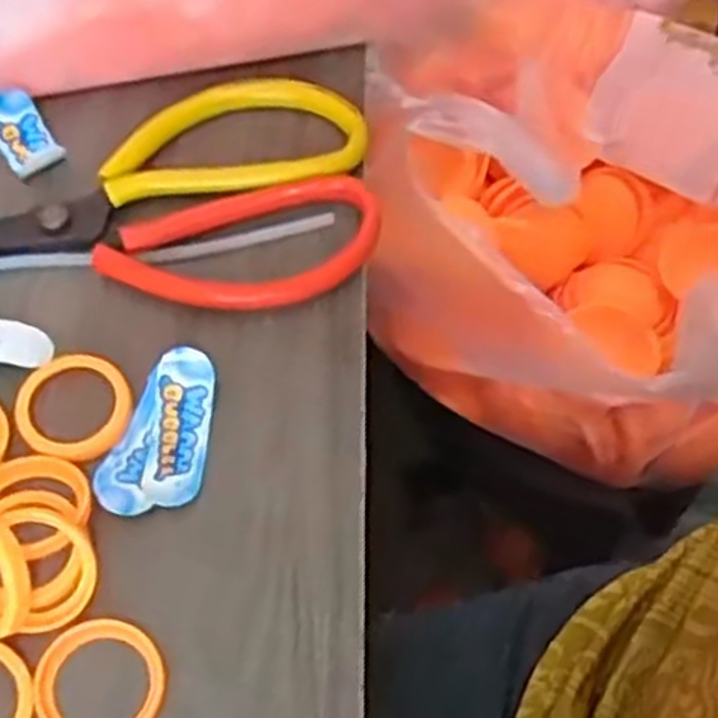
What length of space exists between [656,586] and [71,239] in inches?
9.18

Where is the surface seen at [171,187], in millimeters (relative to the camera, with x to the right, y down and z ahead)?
(-63, -56, 338)

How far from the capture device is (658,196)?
24.06 inches

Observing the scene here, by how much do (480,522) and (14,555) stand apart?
2.753 feet

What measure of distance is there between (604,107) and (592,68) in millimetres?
25

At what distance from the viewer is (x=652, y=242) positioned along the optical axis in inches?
24.58

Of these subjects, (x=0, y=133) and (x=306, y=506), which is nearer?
(x=306, y=506)

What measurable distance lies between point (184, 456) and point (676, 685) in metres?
0.170

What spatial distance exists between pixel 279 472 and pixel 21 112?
0.161m

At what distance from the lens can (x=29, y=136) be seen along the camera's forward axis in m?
0.356

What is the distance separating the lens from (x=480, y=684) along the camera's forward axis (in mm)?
352

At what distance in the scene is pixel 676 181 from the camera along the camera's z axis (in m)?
0.603

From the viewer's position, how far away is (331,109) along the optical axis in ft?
1.170

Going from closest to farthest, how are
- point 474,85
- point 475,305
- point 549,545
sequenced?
1. point 475,305
2. point 474,85
3. point 549,545

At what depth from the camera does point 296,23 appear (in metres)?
0.353

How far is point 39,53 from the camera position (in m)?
0.338

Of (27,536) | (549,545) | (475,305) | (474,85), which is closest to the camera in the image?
(27,536)

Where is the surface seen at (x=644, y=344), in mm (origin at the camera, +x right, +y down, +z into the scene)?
(157, -7, 551)

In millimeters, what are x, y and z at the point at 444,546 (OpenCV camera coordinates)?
(92, 203, 1054)

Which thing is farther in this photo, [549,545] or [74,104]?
[549,545]

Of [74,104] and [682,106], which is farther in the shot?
[682,106]

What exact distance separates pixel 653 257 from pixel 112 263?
40.3 cm

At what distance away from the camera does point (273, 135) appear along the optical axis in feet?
1.178
